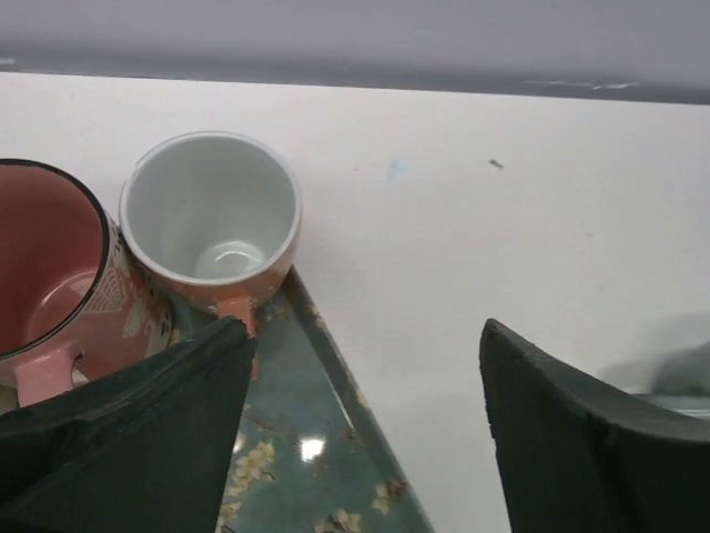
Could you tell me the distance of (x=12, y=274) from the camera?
252mm

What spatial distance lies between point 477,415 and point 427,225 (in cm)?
13.8

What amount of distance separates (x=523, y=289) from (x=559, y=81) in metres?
0.21

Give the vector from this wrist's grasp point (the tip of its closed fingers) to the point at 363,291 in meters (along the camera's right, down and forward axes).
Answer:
(0.004, -0.001, 0.182)

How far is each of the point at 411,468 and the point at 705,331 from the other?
25.3cm

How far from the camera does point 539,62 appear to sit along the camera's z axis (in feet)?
1.32

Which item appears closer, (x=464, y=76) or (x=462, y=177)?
(x=462, y=177)

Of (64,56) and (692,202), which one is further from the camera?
(692,202)

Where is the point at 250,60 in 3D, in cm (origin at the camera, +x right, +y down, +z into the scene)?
(-8.2, -16.3, 38.5)

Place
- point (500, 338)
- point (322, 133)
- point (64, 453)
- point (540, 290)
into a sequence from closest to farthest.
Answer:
point (64, 453), point (500, 338), point (540, 290), point (322, 133)

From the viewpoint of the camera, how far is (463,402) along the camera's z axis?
31.2 centimetres

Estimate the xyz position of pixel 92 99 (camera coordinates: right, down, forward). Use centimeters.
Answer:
(-19.1, -12.2, 35.9)

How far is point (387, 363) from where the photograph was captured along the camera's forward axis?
316 mm

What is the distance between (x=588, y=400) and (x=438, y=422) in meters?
0.24

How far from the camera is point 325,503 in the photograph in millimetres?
277

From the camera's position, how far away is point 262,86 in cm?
38.2

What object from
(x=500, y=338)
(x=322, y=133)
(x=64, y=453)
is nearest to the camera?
(x=64, y=453)

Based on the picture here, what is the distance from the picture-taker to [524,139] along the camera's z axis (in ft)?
1.30

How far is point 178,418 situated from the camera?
0.10 metres

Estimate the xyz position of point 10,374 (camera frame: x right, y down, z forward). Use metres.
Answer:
(-0.131, 0.041, 0.188)

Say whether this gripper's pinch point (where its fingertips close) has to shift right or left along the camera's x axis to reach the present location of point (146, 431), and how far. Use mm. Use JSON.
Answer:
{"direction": "left", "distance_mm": 40}

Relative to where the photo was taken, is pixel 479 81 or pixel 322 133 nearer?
pixel 322 133

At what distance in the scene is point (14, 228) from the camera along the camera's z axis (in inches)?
9.09

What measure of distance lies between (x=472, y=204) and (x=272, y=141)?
0.16m

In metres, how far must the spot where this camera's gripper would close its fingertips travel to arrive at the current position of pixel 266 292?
0.11

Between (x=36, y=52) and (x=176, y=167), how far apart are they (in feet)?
0.73

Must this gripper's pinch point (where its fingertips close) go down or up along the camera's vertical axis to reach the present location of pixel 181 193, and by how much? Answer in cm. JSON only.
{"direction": "up", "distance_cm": 5.6}
